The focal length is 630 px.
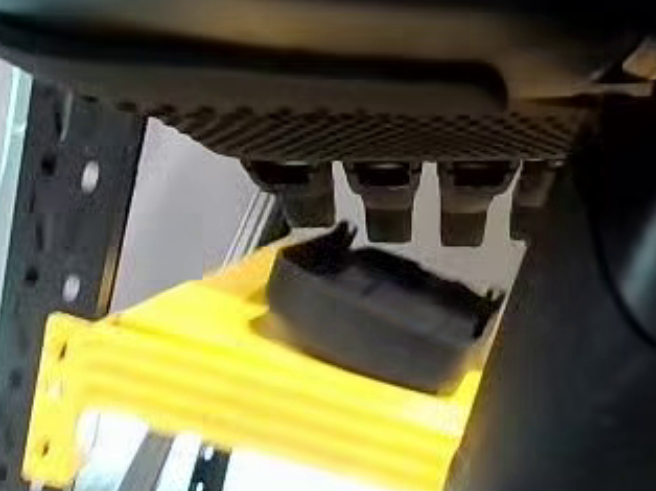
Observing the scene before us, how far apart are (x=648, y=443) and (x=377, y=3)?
56 mm

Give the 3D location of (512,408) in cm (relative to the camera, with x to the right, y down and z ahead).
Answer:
(2.5, 2.2, 8.2)

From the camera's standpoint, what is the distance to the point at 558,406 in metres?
0.074

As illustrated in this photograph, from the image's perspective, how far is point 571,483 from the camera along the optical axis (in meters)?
0.075

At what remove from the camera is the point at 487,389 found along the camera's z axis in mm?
89

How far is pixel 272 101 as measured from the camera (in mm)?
73

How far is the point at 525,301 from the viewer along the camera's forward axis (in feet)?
0.260

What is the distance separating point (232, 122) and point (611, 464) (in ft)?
0.215

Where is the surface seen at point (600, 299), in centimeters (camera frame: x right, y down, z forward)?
(3.0, 0.6, 6.6)

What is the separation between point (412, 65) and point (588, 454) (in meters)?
0.050

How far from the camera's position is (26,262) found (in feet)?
1.355

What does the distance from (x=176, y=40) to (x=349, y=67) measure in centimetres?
1.6

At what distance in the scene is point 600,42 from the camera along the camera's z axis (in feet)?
0.186

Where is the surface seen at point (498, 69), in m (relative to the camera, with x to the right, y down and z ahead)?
(0.017, -0.017, 0.061)

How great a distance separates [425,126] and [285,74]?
0.075 feet

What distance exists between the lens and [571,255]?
70 mm

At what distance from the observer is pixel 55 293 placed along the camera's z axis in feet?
1.358

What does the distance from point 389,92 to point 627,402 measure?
4.4cm
